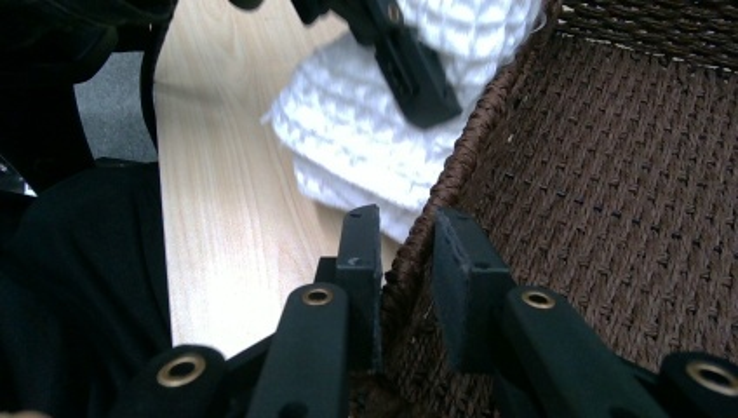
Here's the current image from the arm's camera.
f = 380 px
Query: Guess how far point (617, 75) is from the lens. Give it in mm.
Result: approximately 286 millimeters
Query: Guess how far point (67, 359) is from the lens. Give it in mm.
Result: approximately 247 millimeters
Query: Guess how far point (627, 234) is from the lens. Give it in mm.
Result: approximately 225 millimeters
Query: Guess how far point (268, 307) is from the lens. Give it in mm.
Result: approximately 215 millimeters
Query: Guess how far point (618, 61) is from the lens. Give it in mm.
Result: approximately 292 millimeters
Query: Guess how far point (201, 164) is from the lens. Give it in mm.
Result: approximately 271 millimeters
